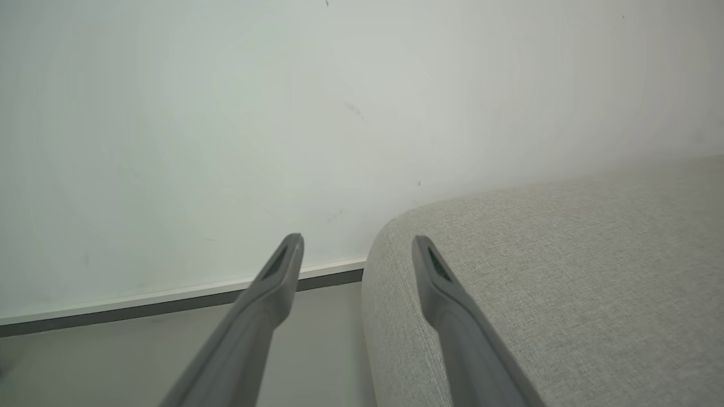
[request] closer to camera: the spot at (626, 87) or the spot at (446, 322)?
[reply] the spot at (446, 322)
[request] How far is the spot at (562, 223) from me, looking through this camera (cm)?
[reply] roughly 26.1 cm
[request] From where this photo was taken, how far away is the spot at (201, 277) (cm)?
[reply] roughly 65.9 cm
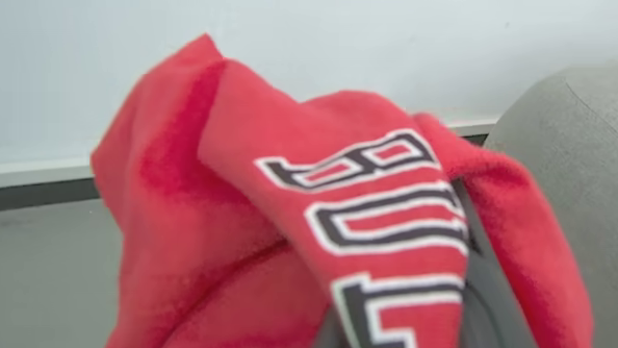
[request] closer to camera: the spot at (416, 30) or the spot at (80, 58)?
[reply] the spot at (80, 58)
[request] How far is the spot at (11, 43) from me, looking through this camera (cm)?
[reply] roughly 55.8 cm
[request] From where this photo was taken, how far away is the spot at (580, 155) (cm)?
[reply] roughly 46.8 cm
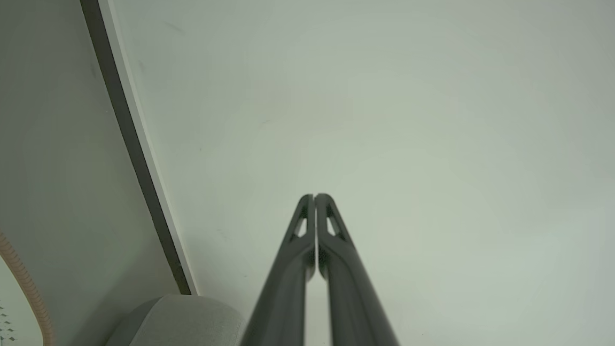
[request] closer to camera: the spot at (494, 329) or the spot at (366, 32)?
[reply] the spot at (366, 32)
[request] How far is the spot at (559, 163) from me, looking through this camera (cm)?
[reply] roughly 65.5 cm
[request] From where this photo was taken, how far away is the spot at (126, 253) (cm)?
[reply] roughly 67.6 cm
